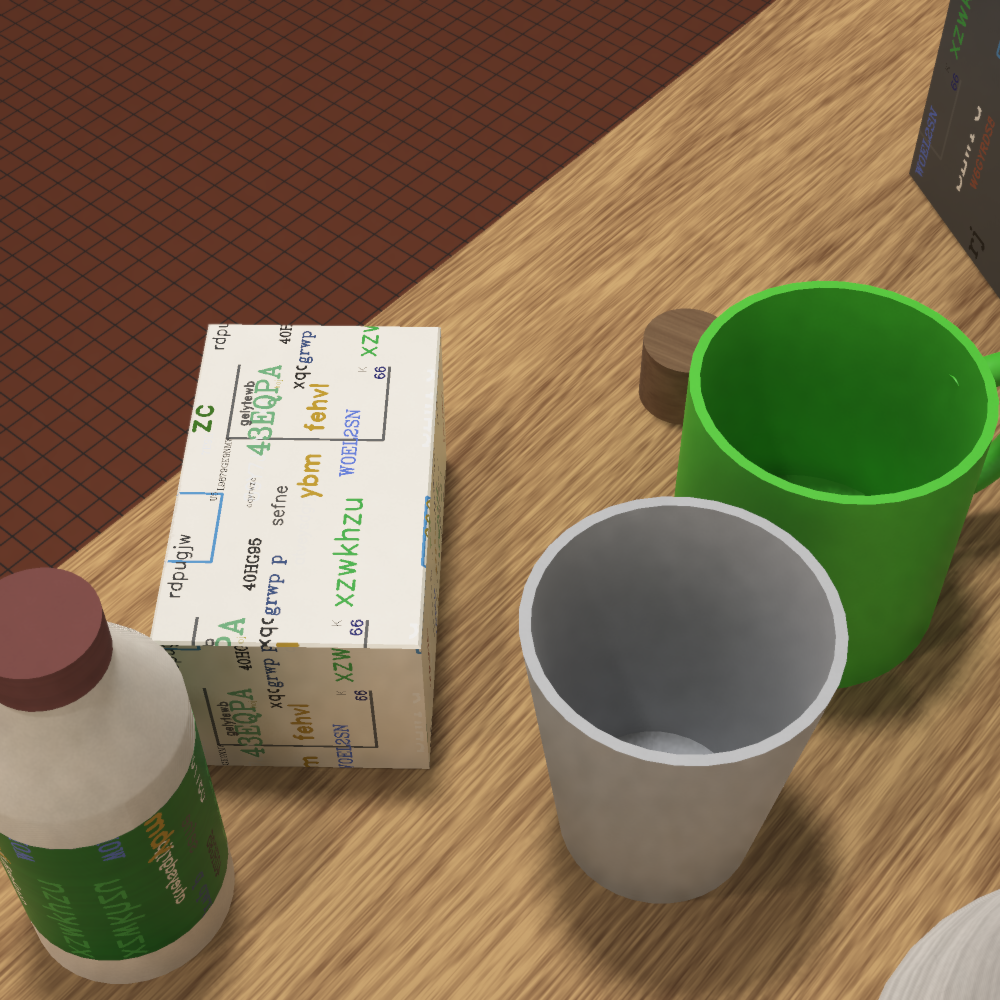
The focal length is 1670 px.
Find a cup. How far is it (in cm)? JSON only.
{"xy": [675, 676], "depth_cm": 47.5}
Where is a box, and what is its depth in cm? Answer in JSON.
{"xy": [310, 546], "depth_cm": 46.1}
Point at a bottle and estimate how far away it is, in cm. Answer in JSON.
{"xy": [103, 788], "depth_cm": 37.9}
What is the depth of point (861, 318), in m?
0.50
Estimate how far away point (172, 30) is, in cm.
207.4
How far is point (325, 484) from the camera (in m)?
0.48
